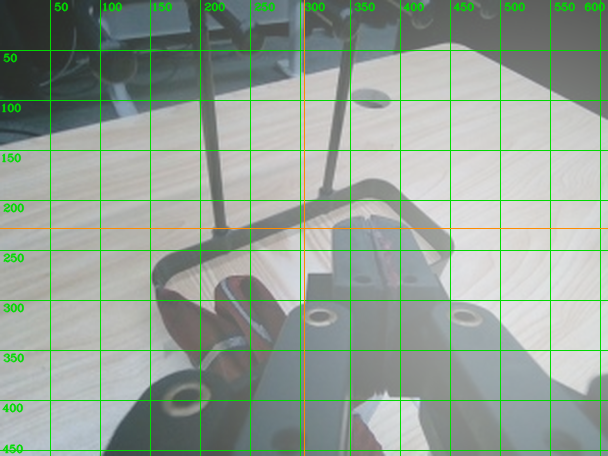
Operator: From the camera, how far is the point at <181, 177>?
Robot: 379 mm from the camera.
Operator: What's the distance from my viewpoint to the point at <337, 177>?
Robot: Close to 391 mm.
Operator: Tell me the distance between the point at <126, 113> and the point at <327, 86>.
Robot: approx 1252 mm
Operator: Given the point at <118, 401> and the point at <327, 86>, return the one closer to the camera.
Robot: The closer one is the point at <118, 401>.
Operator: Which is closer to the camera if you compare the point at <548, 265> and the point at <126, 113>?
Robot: The point at <548, 265> is closer to the camera.
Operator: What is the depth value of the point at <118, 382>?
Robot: I'd estimate 249 mm.
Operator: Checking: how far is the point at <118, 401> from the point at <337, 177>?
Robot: Somewhere around 251 mm.
